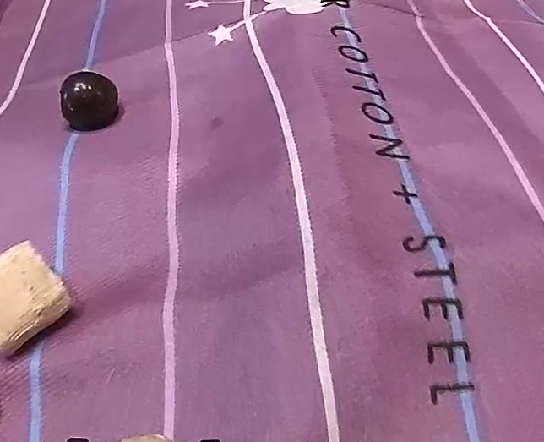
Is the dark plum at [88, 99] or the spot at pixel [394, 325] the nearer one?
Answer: Pretty sure it's the spot at pixel [394, 325].
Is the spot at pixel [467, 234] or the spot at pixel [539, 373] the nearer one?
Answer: Pretty sure it's the spot at pixel [539, 373].
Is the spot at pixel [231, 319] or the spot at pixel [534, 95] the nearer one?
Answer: Pretty sure it's the spot at pixel [231, 319].
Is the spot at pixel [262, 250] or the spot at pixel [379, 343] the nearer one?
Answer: Pretty sure it's the spot at pixel [379, 343].
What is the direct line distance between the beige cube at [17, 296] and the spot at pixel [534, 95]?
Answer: Somewhere around 22.5 centimeters.
